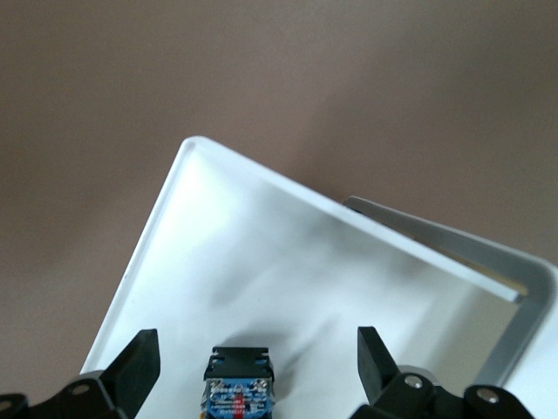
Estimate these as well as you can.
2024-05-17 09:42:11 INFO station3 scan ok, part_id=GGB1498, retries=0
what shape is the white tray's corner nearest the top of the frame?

It's a rounded corner.

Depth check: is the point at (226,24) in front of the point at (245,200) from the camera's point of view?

no

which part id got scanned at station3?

GGB1498

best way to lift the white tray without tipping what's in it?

hold the rim, keep it level

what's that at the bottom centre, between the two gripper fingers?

small black-topped item with blue and red print

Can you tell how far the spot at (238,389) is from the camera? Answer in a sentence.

The depth is 0.176 metres.

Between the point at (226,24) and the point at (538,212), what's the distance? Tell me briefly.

About 0.440 metres, straight-line.

